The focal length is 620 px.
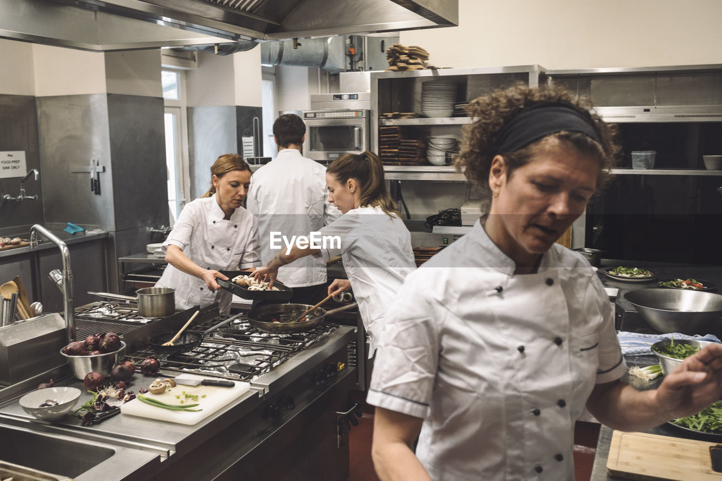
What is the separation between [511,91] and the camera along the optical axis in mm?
1148

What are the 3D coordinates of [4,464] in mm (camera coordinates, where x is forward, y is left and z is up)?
(1561, 900, -565)

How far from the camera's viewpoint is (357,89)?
521 cm

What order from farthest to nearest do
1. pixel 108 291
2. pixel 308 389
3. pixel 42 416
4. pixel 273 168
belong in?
1. pixel 108 291
2. pixel 273 168
3. pixel 308 389
4. pixel 42 416

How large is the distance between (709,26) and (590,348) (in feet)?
13.4

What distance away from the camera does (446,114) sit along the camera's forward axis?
4.77 m

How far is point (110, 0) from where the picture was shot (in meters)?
2.01

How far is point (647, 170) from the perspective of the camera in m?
4.23

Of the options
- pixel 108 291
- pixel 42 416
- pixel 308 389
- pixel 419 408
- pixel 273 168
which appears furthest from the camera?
pixel 108 291

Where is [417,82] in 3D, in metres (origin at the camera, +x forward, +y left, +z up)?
(5.13, -0.47, 1.31)

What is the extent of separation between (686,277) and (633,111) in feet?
3.77

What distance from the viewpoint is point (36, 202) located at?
5129 mm

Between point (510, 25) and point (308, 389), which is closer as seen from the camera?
point (308, 389)

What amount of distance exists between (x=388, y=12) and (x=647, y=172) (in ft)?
8.47

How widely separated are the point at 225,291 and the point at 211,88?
11.1ft

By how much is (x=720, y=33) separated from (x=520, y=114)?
406 centimetres

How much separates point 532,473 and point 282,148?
3.39 metres

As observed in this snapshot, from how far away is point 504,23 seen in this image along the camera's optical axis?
15.9 ft

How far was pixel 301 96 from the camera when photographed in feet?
24.6

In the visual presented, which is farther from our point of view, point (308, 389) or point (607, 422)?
point (308, 389)

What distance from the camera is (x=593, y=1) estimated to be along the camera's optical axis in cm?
460

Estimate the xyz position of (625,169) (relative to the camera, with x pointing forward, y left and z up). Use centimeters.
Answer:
(433, -185, 50)

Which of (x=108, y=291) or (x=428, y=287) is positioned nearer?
(x=428, y=287)
